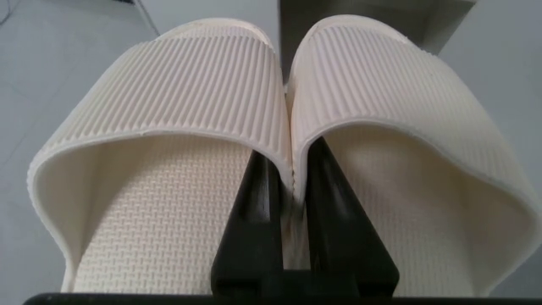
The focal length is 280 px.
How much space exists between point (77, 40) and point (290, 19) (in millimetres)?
704

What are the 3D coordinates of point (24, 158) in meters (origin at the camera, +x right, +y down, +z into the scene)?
(-0.653, 0.018, 0.736)

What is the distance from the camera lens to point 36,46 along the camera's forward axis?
0.883 metres

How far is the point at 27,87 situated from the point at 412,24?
1.067 metres

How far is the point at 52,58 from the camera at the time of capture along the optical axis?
858mm

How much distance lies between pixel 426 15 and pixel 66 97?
0.962 meters

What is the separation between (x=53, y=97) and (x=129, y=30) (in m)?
0.301

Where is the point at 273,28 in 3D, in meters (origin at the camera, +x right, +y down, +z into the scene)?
(0.008, -0.196, 0.434)

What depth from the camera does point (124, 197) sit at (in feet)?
0.402

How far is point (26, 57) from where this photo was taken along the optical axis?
2.856 ft

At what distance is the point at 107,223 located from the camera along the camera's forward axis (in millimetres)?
122

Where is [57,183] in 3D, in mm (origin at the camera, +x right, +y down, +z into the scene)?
(-85, 13, 111)

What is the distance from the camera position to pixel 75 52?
2.819ft

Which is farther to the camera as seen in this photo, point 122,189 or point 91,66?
point 91,66

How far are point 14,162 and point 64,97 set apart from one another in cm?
21.7

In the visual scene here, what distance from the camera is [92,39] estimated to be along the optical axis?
873mm

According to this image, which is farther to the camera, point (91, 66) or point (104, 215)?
point (91, 66)

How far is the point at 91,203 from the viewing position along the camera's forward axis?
0.425 feet

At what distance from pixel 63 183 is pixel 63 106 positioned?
2.807 feet

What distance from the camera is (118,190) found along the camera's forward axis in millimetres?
125
